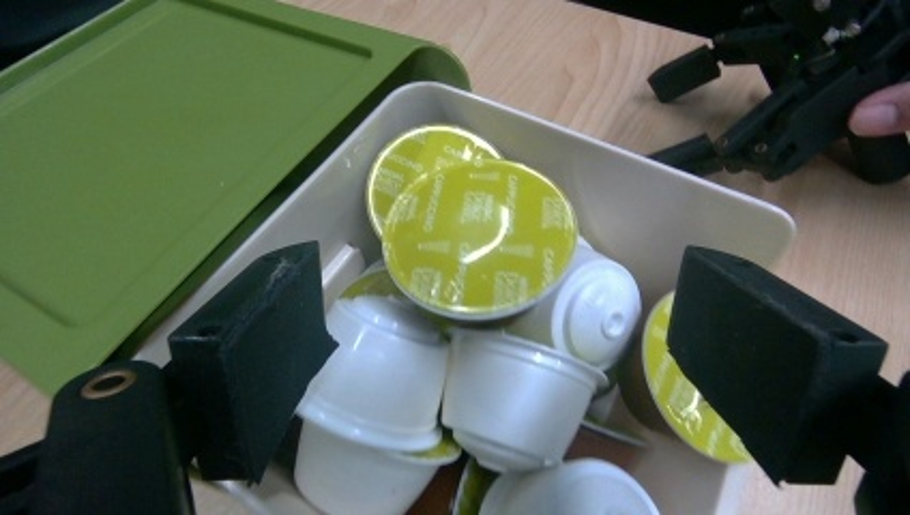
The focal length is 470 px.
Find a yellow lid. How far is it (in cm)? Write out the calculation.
Position in the image: (481, 226)
Edges: (387, 262), (574, 219)
Size in the image = √((574 − 387)² + (262 − 219)²) = 192 px
True size ≈ 5.2 cm
Distance from the camera = focal length × true size / size in the image = 470 × 5.2 / 192 = 12.7 cm
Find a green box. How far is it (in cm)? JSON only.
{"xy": [181, 110], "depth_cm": 14.7}
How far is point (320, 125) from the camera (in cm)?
13.6
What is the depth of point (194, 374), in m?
0.063
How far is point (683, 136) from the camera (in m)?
0.309
